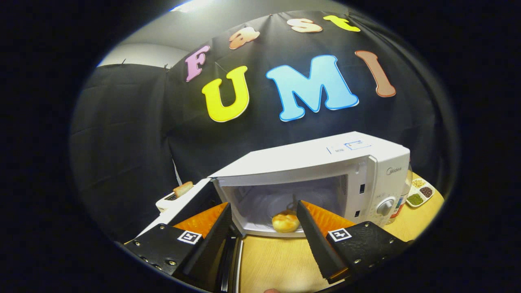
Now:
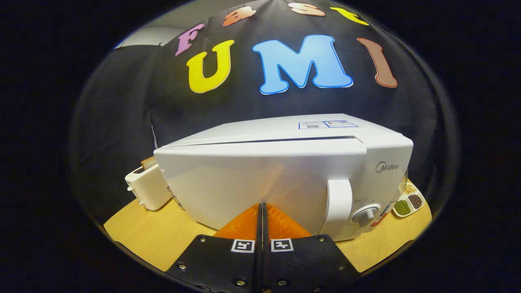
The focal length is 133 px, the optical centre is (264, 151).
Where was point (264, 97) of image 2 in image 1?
[284, 123]
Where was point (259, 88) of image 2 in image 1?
[278, 115]
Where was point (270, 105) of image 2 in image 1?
[290, 130]
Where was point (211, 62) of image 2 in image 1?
[228, 90]
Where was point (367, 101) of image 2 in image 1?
[372, 115]
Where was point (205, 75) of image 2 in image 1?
[224, 104]
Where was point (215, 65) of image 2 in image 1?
[232, 93]
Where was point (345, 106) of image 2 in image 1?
[354, 123]
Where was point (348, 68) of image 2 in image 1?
[352, 87]
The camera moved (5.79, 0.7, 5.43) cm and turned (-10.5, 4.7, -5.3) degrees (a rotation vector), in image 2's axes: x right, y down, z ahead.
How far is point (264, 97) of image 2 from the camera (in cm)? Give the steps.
Match in image 1: (284, 123)
Lens distortion: too large to triangulate
Estimated depth ≈ 47.0 cm
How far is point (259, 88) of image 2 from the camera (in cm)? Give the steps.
Match in image 1: (278, 115)
Lens distortion: too large to triangulate
Estimated depth ≈ 46.1 cm
